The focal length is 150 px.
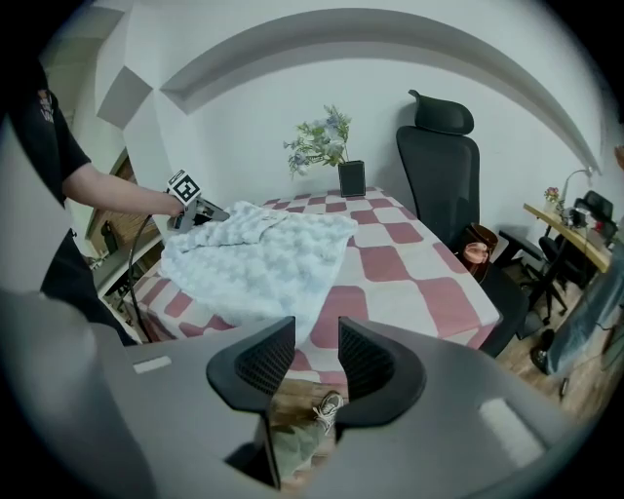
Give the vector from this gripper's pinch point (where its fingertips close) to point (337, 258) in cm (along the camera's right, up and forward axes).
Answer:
(4.7, 3.2, 13.2)

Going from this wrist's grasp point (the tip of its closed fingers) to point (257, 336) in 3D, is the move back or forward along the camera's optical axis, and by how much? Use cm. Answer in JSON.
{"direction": "back", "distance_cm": 3.4}

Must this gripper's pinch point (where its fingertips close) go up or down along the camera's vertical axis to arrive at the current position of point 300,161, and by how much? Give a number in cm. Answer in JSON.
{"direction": "up", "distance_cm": 29.5}

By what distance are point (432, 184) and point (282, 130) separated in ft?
2.137

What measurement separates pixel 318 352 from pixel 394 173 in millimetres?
744

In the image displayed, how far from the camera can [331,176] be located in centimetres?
64.0

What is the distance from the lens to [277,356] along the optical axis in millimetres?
82

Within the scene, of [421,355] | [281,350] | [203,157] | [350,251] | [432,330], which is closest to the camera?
[421,355]

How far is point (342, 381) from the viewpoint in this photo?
4.09 inches

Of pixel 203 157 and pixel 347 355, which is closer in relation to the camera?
pixel 347 355

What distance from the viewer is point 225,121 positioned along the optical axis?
0.515 meters

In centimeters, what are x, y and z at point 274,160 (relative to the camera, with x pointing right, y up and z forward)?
(-18.1, 39.8, 61.7)

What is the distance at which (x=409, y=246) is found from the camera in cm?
24.1

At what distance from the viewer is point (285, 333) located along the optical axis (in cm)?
9.4

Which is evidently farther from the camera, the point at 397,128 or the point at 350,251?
the point at 397,128

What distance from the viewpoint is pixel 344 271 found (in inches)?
8.66

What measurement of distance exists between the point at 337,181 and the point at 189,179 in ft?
1.878

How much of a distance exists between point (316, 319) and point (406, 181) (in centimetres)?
73.9

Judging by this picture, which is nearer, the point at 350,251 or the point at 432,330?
the point at 432,330

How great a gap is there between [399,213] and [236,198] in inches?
30.35

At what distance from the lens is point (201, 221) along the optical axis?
37.5 cm

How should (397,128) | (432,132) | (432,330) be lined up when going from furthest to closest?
(397,128) → (432,132) → (432,330)

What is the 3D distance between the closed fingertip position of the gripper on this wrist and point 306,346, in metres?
0.061

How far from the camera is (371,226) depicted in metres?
0.317

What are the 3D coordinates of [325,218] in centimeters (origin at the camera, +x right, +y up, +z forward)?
(2.9, 6.5, 35.2)

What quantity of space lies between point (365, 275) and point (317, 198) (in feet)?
1.394

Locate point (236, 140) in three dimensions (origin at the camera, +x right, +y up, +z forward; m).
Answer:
(-0.368, 0.503, 0.570)
